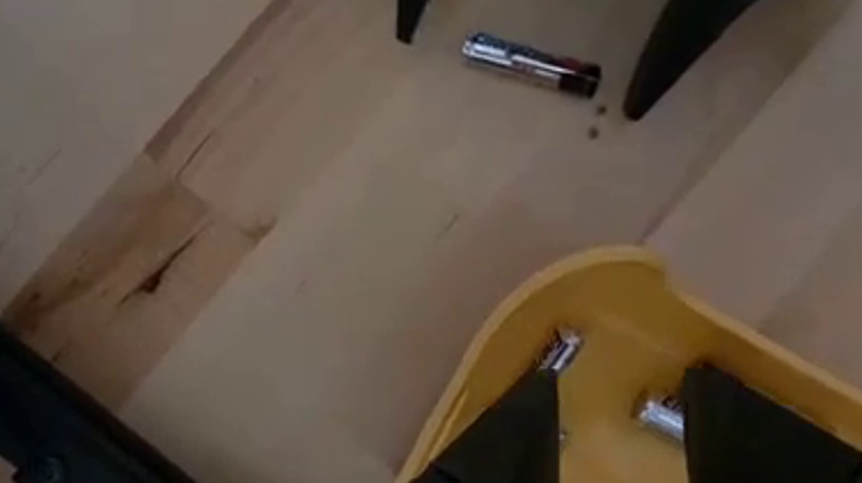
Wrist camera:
Estimate how far from the lens the silver-and-black battery is. Roughly is fine.
approximately 23 cm
Relative to my gripper, is the silver-and-black battery on the left or the right?
left
How much higher or lower than the tool line is the silver-and-black battery, as seen by the wrist camera? Roughly is fine.
4 cm up
